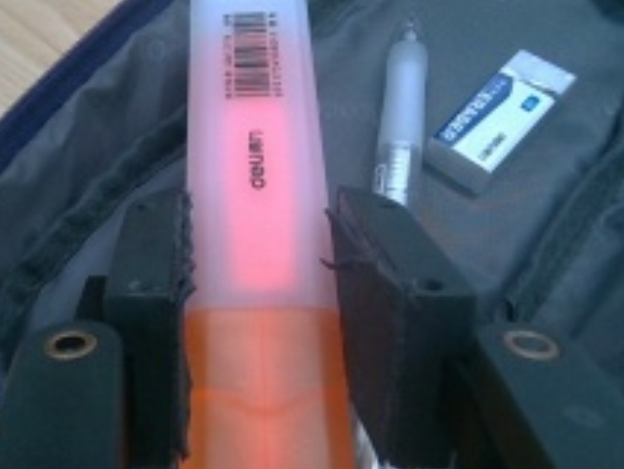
[request] Depth estimate for the translucent pen at (x=399, y=109), please.
[reply] 17.8 cm
[request] Please determine how far apart the small white eraser at (x=505, y=115) and the translucent pen at (x=399, y=109) are.
[reply] 2.7 cm
[request] The pink-and-orange highlighter at (x=253, y=235) is how far from the camera?
[reply] 9.6 cm
[request] Work out how far the spot at (x=379, y=124) is from the camera's viewpoint.
[reply] 18.0 cm
[request] How far from the camera would you say the spot at (x=112, y=136) is?
[reply] 15.7 cm
[request] Please estimate how far the spot at (x=142, y=244) lies from the pink-and-orange highlighter at (x=253, y=235).
[reply] 2.0 cm
[request] which is nearer, the spot at (x=171, y=312) or the spot at (x=555, y=200)
[reply] The spot at (x=171, y=312)
[request] For the log: distance between the spot at (x=317, y=391) and the spot at (x=171, y=312)?
[reply] 2.5 cm
